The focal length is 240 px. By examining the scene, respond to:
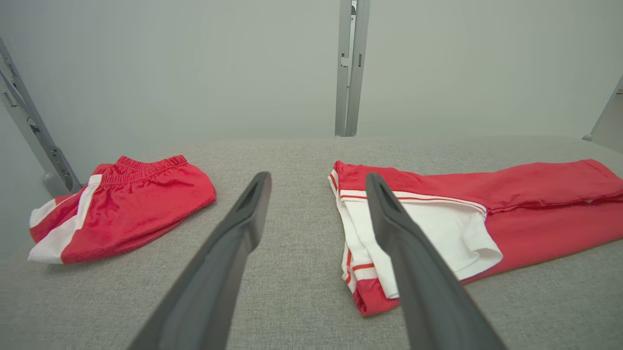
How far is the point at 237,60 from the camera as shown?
69.8 cm

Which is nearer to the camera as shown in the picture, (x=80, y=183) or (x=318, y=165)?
(x=318, y=165)

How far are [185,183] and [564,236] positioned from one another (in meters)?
0.443

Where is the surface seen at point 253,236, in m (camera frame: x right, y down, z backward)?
(-0.020, 0.024, -0.081)

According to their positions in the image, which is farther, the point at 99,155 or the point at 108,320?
the point at 99,155

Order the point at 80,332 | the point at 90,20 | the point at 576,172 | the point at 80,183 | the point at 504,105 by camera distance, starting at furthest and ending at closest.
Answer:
the point at 80,183 → the point at 504,105 → the point at 90,20 → the point at 576,172 → the point at 80,332

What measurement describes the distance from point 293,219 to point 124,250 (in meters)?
0.184

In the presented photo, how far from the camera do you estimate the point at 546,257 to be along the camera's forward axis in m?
0.232

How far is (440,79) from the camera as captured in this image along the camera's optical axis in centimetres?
75.1

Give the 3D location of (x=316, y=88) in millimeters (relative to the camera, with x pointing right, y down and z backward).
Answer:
(18, -249, -752)

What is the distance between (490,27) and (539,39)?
178 millimetres

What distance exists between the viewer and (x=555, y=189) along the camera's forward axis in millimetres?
274

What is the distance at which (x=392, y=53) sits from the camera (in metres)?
0.707

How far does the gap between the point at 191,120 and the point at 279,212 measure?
2.096 feet

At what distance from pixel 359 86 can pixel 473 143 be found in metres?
0.385

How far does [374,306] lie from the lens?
194 mm

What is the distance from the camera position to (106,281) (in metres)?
0.224

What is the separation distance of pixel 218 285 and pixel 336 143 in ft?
1.401

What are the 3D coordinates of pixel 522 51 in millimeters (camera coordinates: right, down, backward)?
(664, -362, -713)

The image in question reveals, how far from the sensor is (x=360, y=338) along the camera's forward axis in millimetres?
188

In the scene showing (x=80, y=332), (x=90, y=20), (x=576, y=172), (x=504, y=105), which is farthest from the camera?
(x=504, y=105)

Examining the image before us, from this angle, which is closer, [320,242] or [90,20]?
[320,242]

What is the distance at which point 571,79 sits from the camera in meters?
0.762
